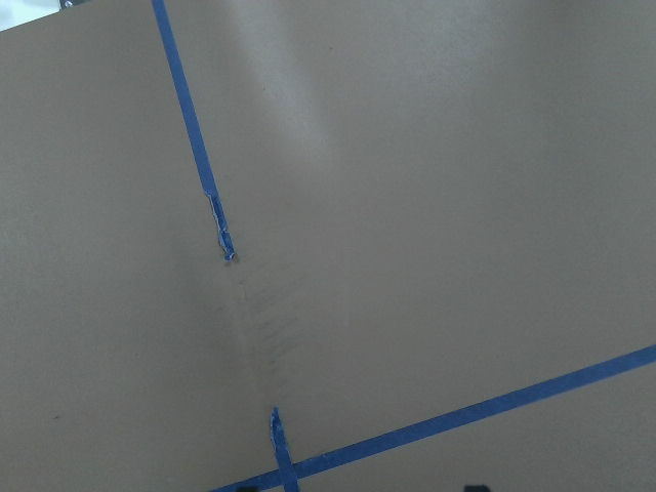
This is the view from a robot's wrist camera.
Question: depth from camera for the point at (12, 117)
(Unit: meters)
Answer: 0.386 meters

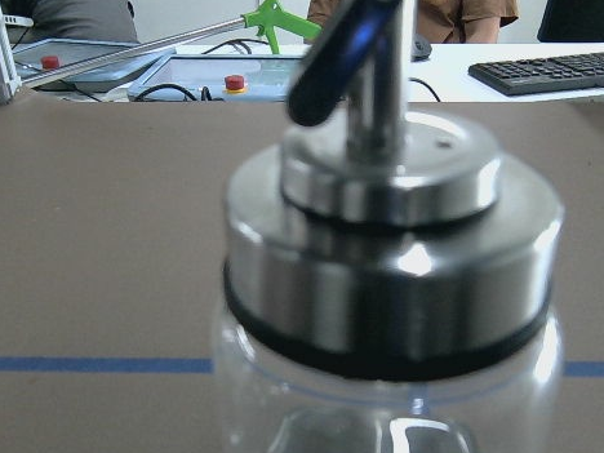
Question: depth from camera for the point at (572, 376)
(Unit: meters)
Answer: 0.284 meters

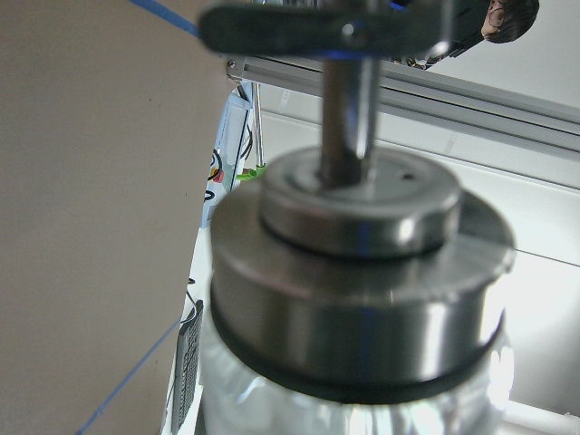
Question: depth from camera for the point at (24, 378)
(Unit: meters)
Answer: 0.299 meters

